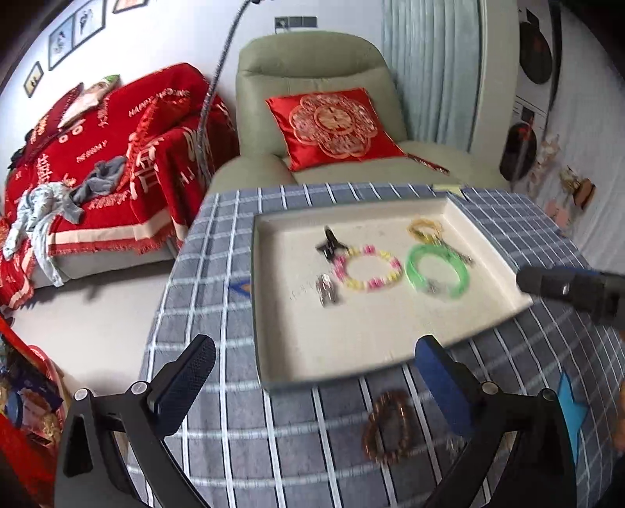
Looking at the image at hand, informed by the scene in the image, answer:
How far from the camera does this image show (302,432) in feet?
0.494

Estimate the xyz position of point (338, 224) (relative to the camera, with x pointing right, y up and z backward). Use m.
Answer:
(0.030, 0.057, -0.318)

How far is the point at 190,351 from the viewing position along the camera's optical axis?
88mm

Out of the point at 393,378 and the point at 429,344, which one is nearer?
the point at 429,344

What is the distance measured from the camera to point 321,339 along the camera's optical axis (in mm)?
205

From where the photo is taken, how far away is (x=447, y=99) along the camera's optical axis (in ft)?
2.410

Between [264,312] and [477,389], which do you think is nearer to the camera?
[477,389]

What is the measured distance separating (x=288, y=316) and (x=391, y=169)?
0.631 meters

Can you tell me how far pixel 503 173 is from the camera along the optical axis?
46.66 inches

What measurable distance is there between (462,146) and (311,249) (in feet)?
3.322

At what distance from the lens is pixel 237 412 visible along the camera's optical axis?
16.1 cm

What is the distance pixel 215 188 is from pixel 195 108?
2.776 ft

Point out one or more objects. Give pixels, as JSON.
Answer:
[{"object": "red blanket", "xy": [105, 156]}]

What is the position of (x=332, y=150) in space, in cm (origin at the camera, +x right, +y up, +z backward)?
(5.5, 37.9, -71.6)

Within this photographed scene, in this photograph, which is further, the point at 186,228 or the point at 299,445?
the point at 186,228

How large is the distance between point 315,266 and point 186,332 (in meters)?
0.156

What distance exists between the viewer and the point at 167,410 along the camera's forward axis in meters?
0.060

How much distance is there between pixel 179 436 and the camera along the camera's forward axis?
14.1 cm
